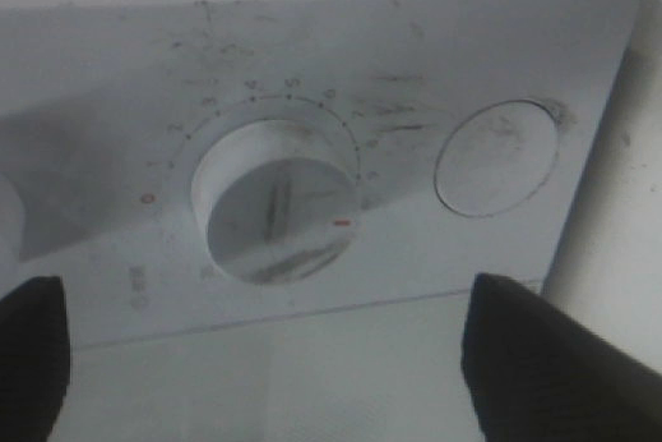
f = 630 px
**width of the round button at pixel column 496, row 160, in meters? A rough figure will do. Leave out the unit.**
0.03

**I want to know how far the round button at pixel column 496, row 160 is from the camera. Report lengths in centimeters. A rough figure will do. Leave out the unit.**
17

